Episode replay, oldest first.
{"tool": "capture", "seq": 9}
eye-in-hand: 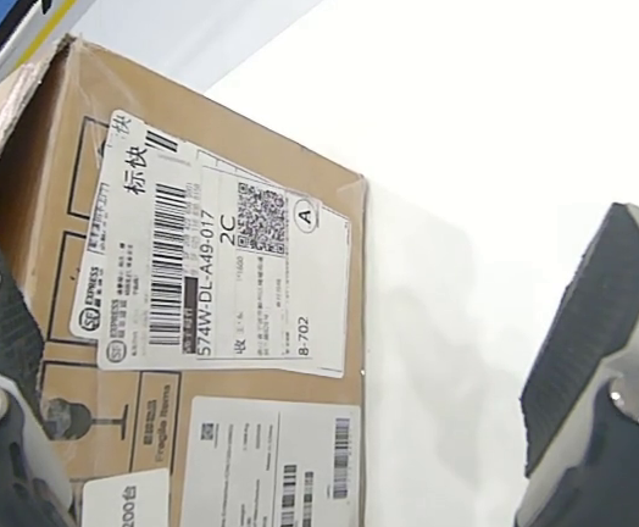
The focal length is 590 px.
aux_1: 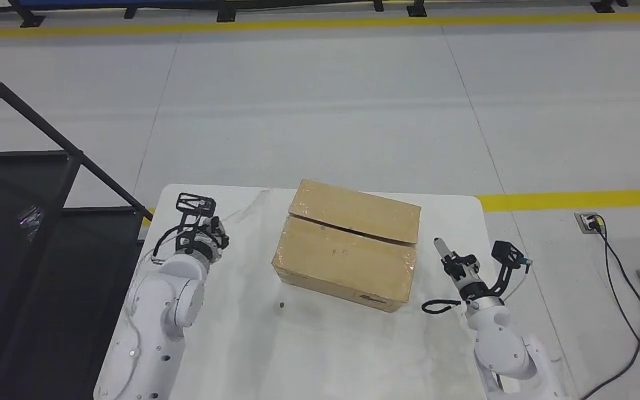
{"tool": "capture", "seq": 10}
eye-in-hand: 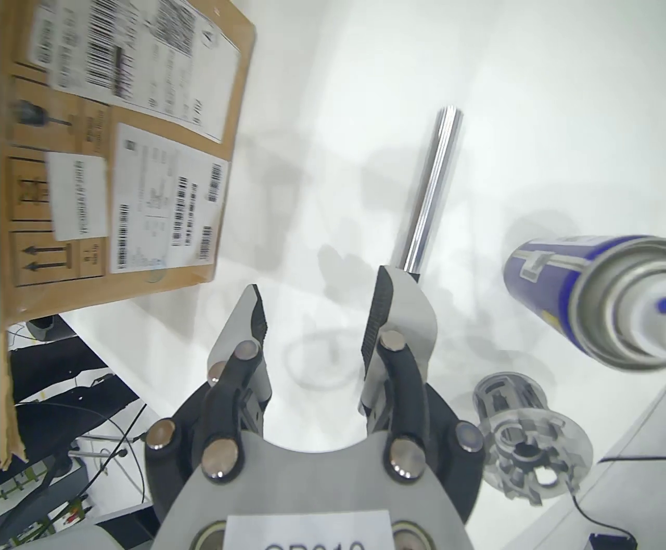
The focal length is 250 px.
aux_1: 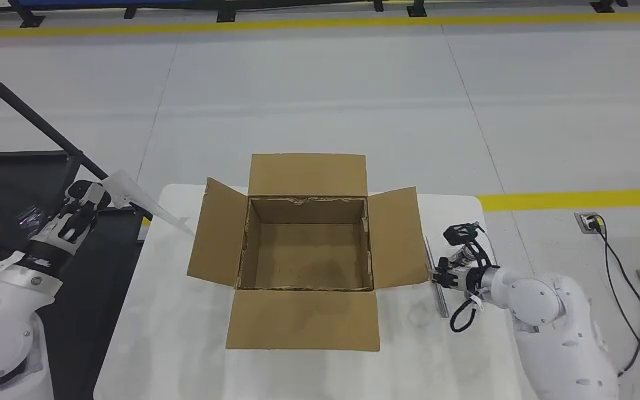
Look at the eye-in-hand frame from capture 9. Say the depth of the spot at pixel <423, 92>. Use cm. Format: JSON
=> {"answer_cm": 29.5}
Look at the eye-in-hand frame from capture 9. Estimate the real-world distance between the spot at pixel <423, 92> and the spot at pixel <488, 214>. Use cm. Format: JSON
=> {"answer_cm": 7.8}
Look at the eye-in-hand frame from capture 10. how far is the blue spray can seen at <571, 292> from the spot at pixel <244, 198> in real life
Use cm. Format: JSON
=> {"answer_cm": 23.7}
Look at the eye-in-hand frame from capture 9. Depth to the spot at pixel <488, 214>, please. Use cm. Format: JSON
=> {"answer_cm": 26.0}
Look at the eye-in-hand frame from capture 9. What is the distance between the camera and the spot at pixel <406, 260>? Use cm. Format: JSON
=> {"answer_cm": 27.7}
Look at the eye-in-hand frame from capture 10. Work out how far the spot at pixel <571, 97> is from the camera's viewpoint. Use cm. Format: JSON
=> {"answer_cm": 13.1}
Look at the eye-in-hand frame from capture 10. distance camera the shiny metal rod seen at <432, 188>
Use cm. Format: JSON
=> {"answer_cm": 16.4}
